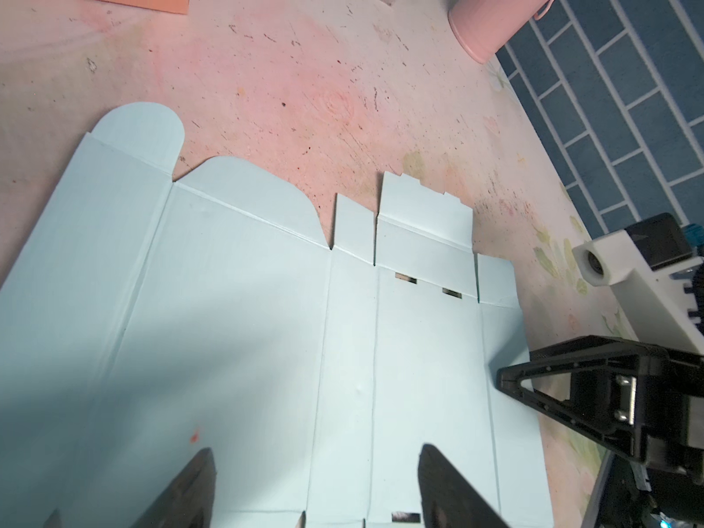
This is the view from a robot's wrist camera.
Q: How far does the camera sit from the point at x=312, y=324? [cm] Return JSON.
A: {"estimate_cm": 17.9}
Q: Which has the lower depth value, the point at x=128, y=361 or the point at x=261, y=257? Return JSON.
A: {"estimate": "point at x=128, y=361"}
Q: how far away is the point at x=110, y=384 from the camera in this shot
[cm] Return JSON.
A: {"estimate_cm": 11.1}
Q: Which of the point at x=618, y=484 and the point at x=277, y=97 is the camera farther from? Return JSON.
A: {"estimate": "point at x=618, y=484"}
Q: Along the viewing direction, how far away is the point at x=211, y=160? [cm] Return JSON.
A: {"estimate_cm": 17.7}
